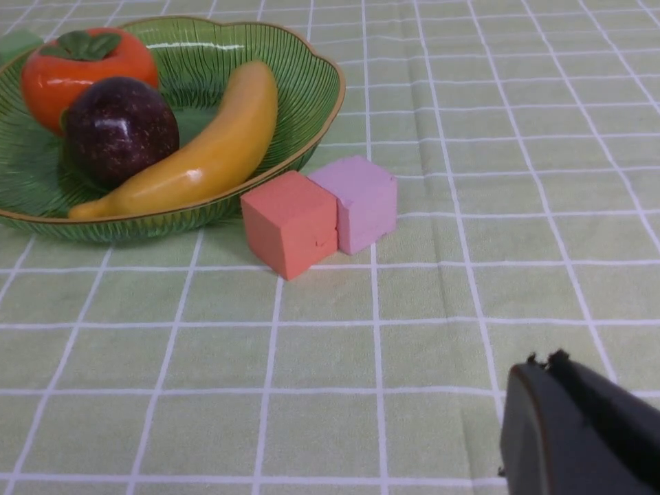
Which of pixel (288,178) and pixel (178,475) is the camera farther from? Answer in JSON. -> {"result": "pixel (288,178)"}
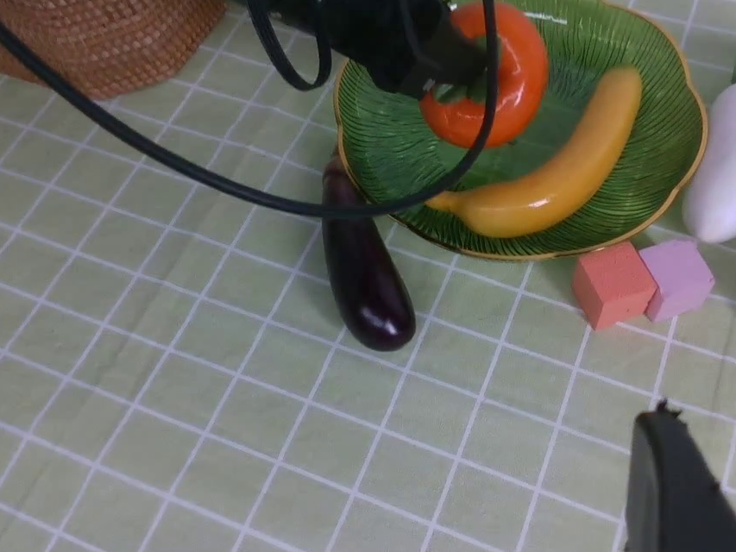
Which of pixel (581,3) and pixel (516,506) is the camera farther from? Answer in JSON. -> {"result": "pixel (581,3)"}
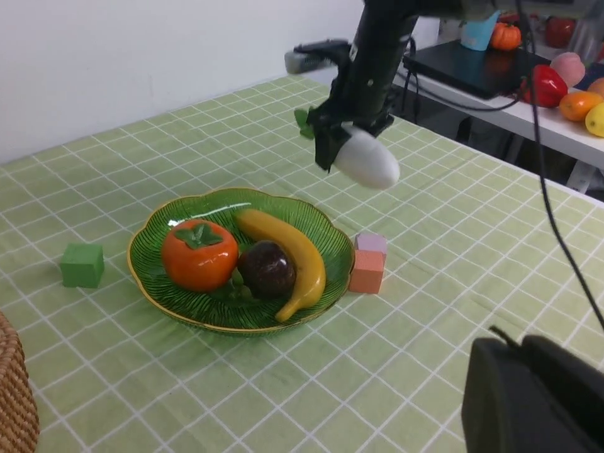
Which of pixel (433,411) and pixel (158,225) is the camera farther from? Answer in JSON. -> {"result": "pixel (158,225)"}
